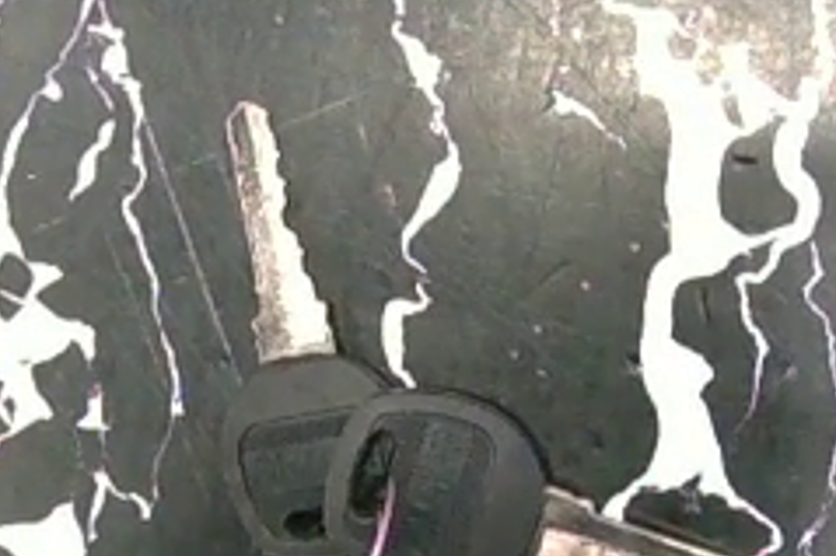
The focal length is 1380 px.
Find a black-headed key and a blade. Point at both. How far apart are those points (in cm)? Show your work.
Black-headed key: at (295, 400), depth ≈ 19.0 cm
Blade: at (288, 312), depth ≈ 19.1 cm
Offset across the image ≈ 1.2 cm
Depth offset = 19.1 − 19.0 = 0.1 cm
Total distance = √(offset across the image² + depth offset²) = √(1.2² + 0.1²) = 1.2 cm
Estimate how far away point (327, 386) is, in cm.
18.9
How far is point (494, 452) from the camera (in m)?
0.18
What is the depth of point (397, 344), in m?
0.19
